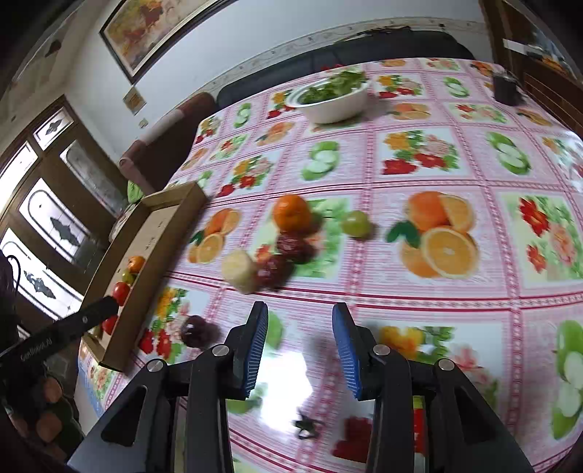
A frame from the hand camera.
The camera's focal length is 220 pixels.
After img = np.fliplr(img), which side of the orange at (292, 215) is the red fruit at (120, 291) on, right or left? right
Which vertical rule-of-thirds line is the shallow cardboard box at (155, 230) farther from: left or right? right
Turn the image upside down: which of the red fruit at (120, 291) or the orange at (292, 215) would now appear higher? the red fruit
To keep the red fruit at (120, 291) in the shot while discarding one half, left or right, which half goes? right
